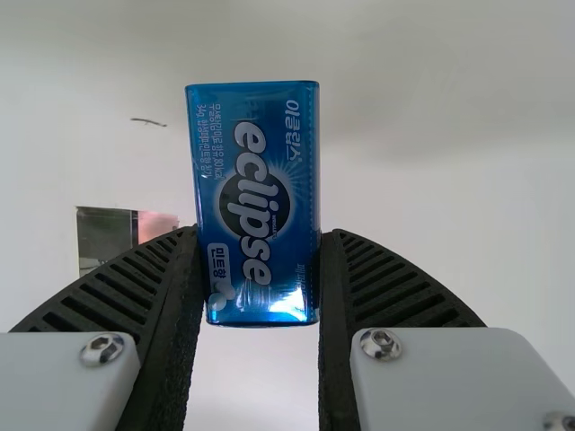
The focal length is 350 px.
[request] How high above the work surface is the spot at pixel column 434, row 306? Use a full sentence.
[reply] Measured up from the work surface, the spot at pixel column 434, row 306 is at 12.9 centimetres.
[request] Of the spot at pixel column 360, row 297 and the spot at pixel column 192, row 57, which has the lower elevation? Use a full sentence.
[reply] The one that's lower is the spot at pixel column 192, row 57.
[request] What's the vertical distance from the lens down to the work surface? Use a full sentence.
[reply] The camera is 20.7 centimetres above the work surface.
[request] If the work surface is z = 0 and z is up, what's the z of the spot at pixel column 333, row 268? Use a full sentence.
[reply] Relative to the work surface, the height of the spot at pixel column 333, row 268 is 11.5 centimetres.
